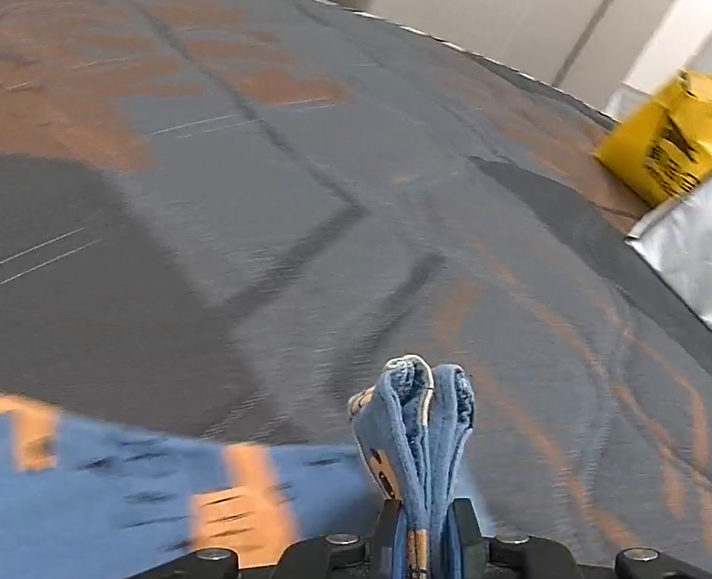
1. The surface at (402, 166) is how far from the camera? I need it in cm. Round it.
64 centimetres, roughly.
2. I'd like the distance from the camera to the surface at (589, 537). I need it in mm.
319 millimetres.
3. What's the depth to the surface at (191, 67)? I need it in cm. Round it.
Depth: 65 centimetres.
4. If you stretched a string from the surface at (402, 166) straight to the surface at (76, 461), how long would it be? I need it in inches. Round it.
About 19 inches, straight-line.
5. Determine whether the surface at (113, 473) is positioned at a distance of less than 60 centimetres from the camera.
Yes.
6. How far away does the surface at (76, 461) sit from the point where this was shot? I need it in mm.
About 229 millimetres from the camera.
